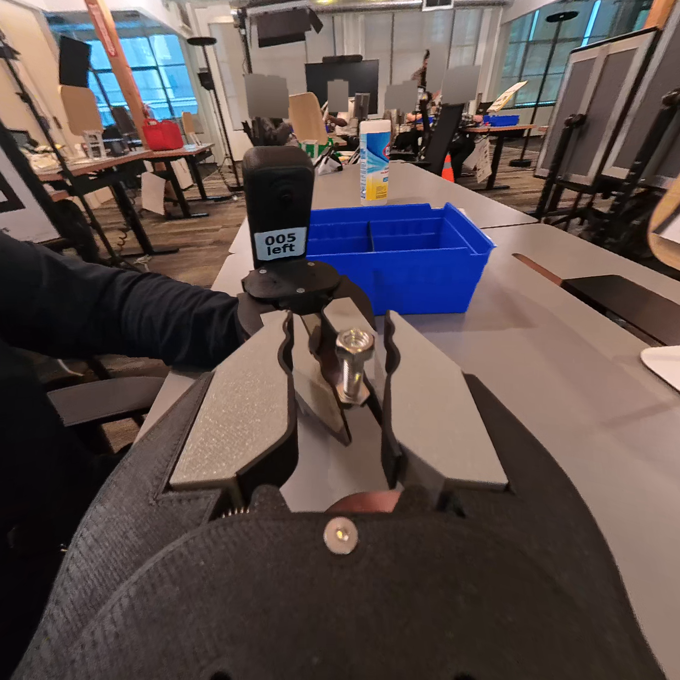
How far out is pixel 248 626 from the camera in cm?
4.0

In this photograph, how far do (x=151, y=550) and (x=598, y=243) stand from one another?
100.2 centimetres

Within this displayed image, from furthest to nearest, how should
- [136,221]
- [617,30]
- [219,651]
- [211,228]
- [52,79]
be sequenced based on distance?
1. [617,30]
2. [52,79]
3. [211,228]
4. [136,221]
5. [219,651]

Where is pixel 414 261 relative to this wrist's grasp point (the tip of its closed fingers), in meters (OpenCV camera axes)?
(0.094, -0.083, 0.202)

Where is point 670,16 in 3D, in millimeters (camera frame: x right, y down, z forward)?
(654, -641, 565)

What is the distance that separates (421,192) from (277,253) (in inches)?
37.28

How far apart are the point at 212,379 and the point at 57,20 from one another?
6.926 m

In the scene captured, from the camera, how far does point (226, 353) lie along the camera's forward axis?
327 millimetres

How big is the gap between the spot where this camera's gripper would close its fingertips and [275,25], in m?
1.725

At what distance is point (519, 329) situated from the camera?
0.379m

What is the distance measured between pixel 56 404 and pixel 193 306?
0.366m

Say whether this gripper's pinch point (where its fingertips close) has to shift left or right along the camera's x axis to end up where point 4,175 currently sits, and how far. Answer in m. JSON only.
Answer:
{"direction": "left", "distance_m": 0.666}

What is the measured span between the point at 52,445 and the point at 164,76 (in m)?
7.138

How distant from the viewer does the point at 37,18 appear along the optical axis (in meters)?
3.672

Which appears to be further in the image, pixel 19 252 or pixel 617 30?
pixel 617 30

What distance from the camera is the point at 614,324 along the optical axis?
37.5cm

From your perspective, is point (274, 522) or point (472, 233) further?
point (472, 233)

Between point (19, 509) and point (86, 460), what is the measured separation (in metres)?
0.113

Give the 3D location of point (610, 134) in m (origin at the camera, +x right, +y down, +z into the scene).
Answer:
(0.697, -0.531, 0.736)

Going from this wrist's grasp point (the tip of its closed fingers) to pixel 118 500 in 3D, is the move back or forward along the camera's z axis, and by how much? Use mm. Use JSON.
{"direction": "back", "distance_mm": 94}

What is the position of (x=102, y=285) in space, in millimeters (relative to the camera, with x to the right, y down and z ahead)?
(-296, -68, 355)

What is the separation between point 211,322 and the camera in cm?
32.7

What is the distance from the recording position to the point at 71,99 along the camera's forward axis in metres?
1.679

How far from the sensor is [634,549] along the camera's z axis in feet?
0.623

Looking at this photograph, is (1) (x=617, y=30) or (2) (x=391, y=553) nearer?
(2) (x=391, y=553)

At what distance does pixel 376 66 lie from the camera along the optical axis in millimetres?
4994

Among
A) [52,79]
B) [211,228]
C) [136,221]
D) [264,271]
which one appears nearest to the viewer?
[264,271]
